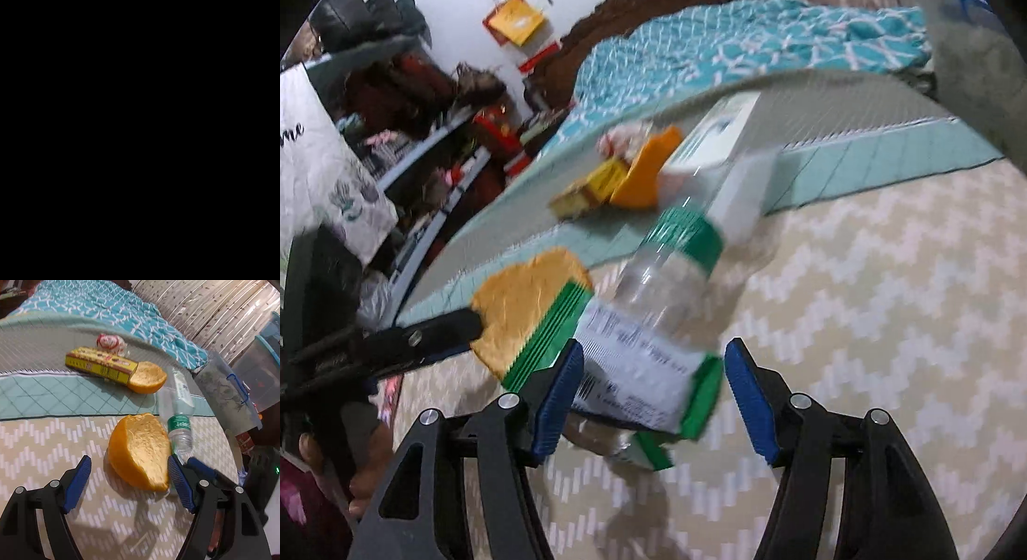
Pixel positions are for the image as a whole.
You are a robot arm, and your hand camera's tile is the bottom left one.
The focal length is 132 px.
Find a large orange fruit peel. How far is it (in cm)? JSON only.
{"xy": [140, 454], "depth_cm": 12.4}
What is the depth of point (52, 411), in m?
0.15
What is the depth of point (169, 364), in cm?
45.8
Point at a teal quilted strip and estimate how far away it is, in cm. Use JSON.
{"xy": [26, 396], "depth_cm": 13.5}
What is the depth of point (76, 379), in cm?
19.6
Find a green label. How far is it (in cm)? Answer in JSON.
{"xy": [179, 428], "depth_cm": 19.6}
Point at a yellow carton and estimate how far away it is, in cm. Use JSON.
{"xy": [99, 366], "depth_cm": 18.8}
